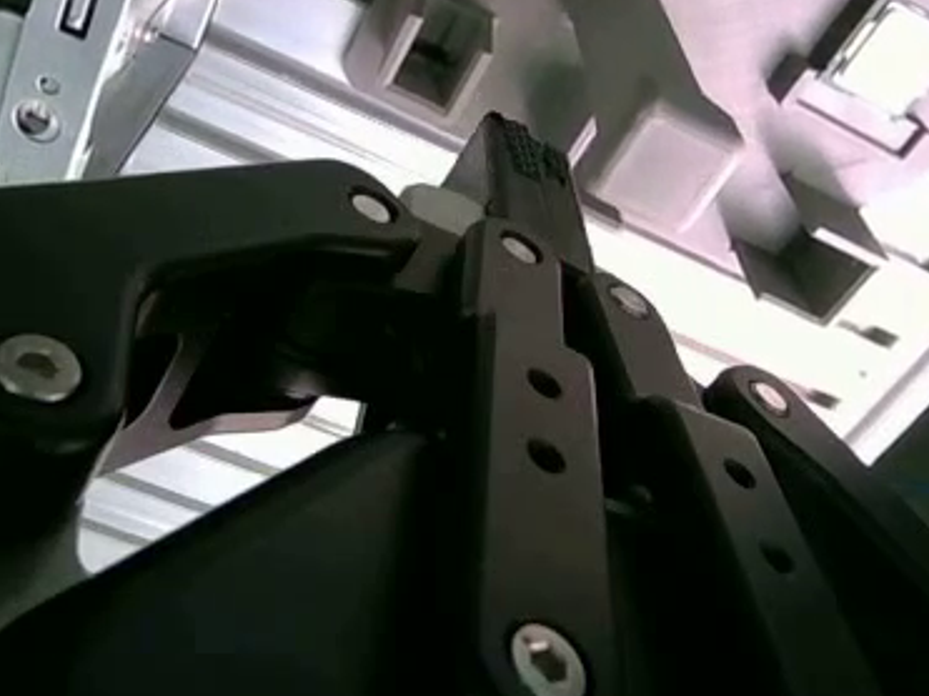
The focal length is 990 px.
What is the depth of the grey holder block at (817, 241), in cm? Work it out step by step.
True size ≈ 4.5 cm
Edges: (774, 299), (847, 204)
Size in pixels = sqrt((847 - 774)^2 + (299 - 204)^2) = 120 px
Depth = focal length * true size / size in pixels = 990 * 4.5 / 120 = 37.1 cm
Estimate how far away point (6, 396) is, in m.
0.071
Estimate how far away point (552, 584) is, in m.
0.071
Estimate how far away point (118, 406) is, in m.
0.076
